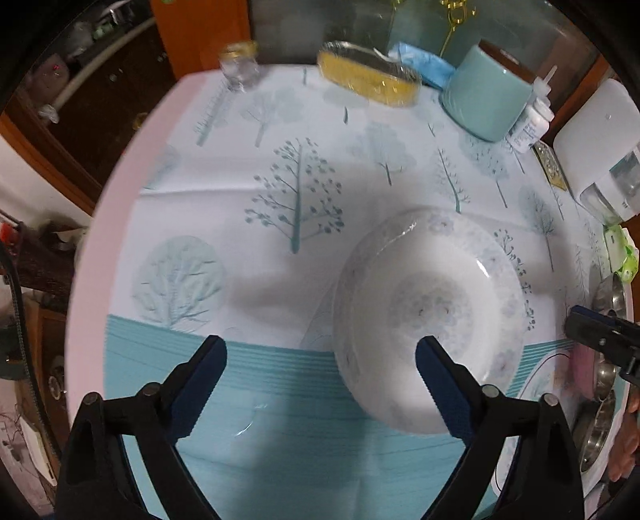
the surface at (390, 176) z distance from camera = 221 millimeters
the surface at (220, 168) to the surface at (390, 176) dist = 167 millimeters
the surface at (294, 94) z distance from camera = 253 millimeters
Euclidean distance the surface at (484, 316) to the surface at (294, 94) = 331 millimeters
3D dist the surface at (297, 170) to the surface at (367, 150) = 78 millimeters
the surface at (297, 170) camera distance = 216 millimeters
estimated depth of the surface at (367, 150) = 229 millimeters
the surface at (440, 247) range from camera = 193 millimeters
